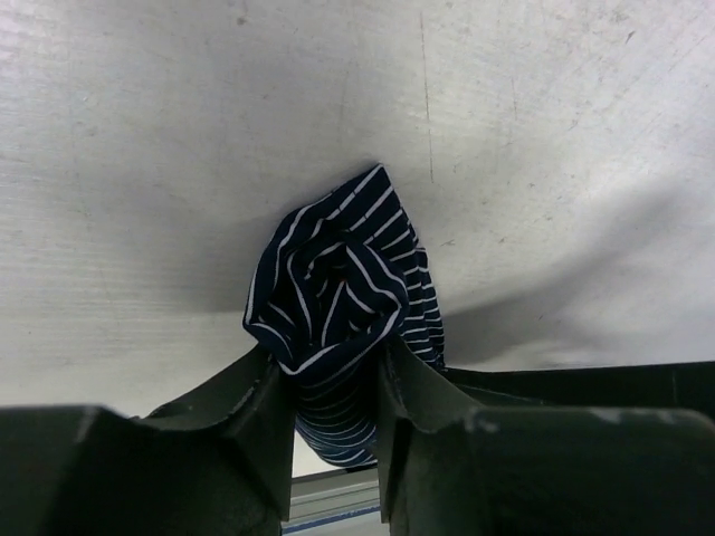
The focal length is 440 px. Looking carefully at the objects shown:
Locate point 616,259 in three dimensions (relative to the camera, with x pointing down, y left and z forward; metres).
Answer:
(-0.006, -0.125, 0.209)

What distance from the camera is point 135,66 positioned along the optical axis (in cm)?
8.9

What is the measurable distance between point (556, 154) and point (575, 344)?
16.2 cm

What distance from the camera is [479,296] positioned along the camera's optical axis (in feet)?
0.63

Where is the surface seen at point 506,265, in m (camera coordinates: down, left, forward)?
(-0.003, -0.063, 0.182)

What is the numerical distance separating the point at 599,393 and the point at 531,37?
0.13 m

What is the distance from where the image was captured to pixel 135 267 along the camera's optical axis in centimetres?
12.3

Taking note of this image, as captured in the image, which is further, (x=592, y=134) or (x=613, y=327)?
(x=613, y=327)

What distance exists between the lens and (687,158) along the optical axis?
0.558 ft

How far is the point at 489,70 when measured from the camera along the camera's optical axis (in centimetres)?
11.6

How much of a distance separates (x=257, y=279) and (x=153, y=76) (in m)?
0.06

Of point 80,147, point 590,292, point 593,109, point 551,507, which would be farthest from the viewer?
point 590,292

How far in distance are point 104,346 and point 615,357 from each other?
314 mm

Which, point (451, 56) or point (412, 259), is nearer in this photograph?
point (451, 56)

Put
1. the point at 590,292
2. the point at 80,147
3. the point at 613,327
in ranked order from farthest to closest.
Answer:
the point at 613,327 > the point at 590,292 > the point at 80,147

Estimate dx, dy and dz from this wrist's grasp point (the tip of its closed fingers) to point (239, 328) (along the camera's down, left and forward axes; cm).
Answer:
(0.3, 3.6, 0.7)

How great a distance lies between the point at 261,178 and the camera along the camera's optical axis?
116 millimetres

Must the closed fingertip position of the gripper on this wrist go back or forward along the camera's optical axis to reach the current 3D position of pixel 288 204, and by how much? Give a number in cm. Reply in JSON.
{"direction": "back", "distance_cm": 2.4}

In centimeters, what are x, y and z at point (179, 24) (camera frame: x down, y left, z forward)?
(-4.9, 3.5, 8.6)

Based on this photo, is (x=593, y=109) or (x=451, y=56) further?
(x=593, y=109)

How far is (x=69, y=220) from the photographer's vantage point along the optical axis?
107 millimetres

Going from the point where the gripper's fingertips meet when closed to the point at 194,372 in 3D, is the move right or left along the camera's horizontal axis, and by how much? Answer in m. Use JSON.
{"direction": "left", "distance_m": 0.056}

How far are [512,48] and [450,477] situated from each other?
110mm

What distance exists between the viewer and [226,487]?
60mm

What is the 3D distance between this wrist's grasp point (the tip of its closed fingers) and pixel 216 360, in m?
0.05

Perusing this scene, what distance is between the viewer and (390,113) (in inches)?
4.53

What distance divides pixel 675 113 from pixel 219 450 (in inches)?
6.95
